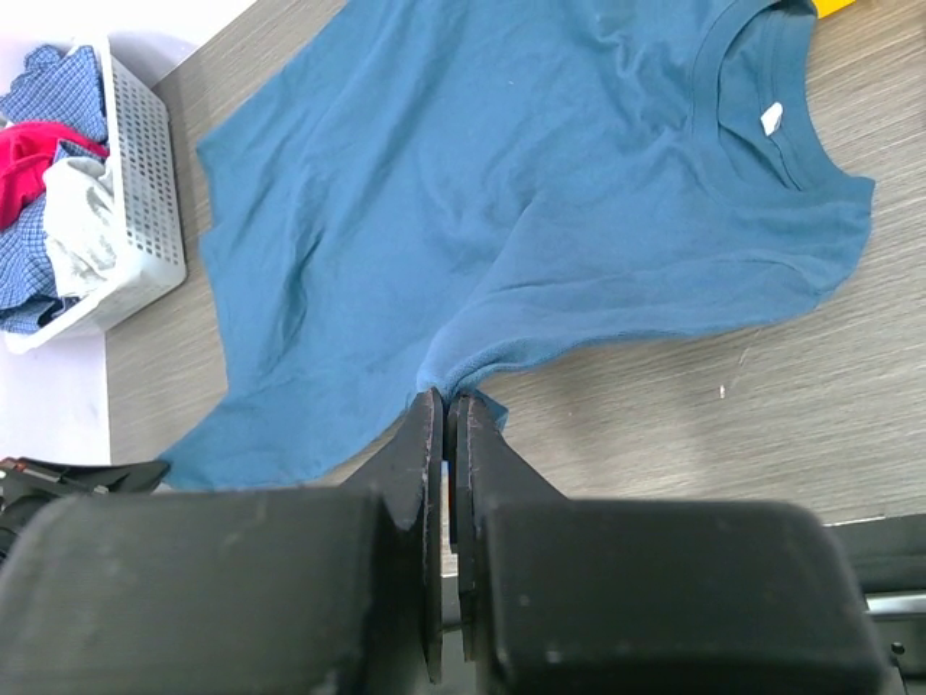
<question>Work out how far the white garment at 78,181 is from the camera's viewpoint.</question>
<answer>59.7 centimetres</answer>
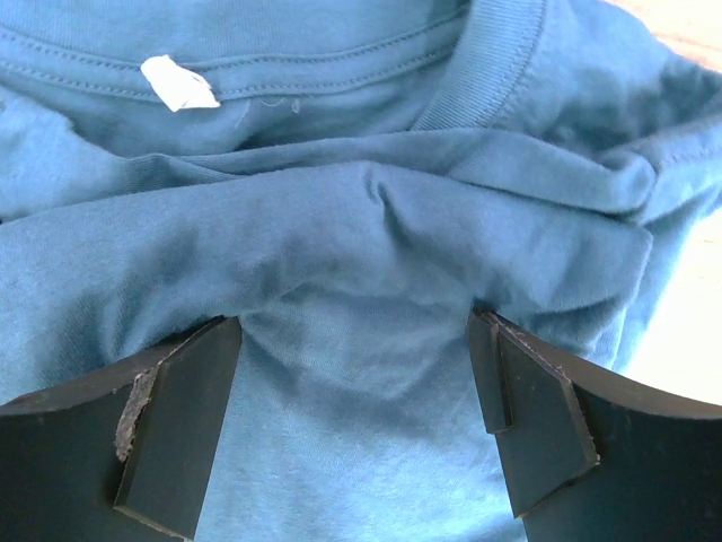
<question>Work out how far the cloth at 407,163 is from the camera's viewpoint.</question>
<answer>12.9 centimetres</answer>
